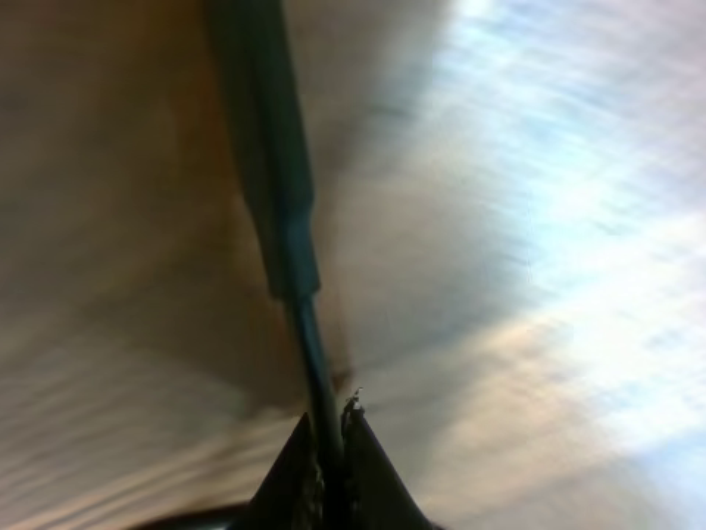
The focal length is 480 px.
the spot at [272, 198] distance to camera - 7.1 cm
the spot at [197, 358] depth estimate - 9.1 cm
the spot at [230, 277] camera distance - 7.9 cm
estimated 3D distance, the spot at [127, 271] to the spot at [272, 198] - 2.8 cm
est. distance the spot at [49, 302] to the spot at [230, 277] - 3.2 cm
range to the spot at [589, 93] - 6.5 cm
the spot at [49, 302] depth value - 8.0 cm
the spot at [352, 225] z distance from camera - 7.5 cm
